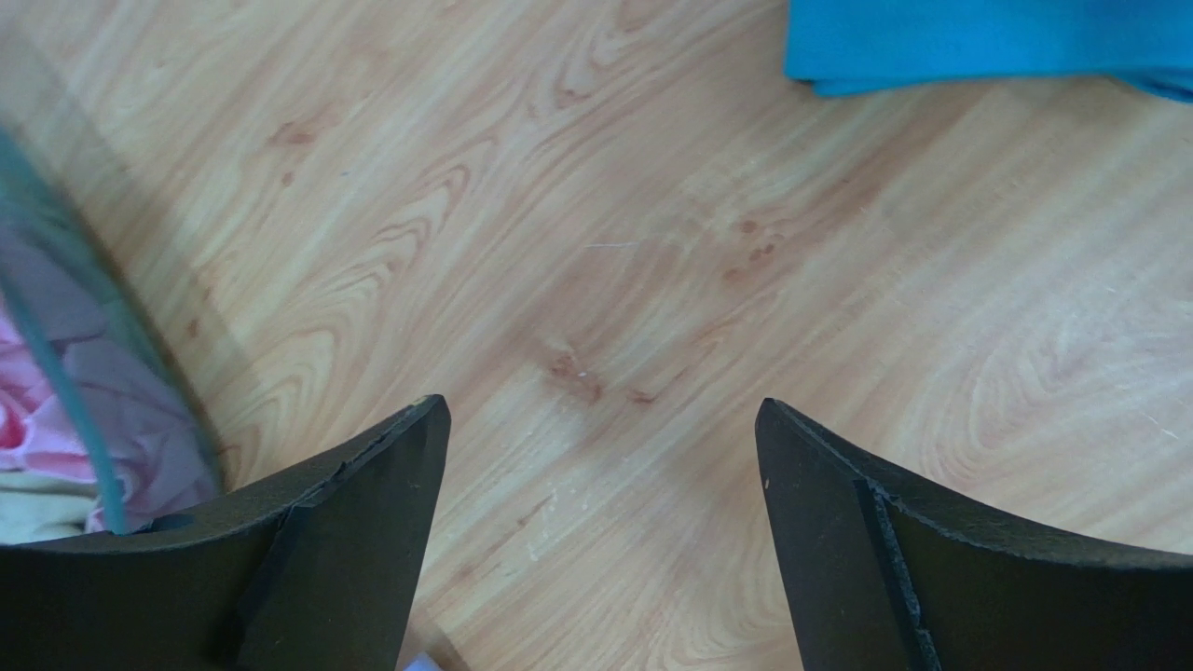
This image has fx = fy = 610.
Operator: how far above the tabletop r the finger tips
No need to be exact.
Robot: 4 in
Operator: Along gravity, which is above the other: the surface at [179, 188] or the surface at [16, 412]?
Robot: the surface at [16, 412]
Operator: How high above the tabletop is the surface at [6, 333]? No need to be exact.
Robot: 3 in
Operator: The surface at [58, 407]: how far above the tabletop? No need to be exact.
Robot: 3 in
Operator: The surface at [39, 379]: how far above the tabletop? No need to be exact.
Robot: 3 in
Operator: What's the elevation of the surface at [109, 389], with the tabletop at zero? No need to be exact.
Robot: 2 in
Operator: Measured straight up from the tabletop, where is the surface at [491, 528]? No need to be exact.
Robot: 0 in
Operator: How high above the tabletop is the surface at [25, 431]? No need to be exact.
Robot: 3 in
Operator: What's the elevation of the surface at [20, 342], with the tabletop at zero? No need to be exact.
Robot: 3 in
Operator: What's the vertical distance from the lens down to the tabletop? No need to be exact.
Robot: 9 in
